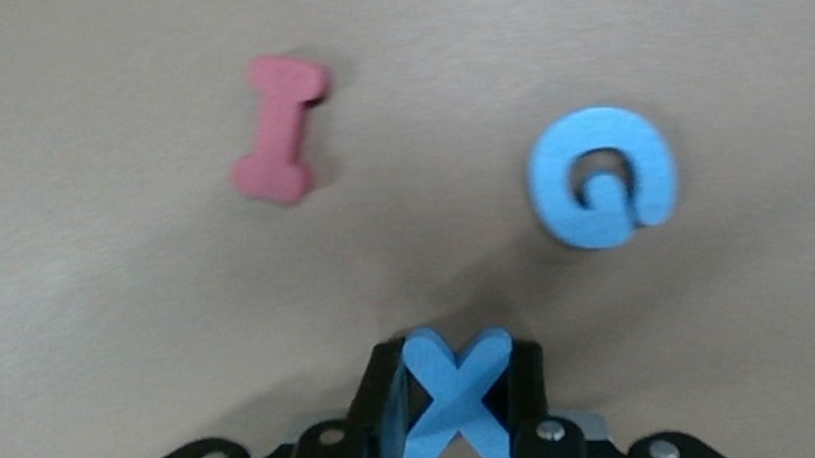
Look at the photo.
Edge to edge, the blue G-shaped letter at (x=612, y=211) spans 32 mm.
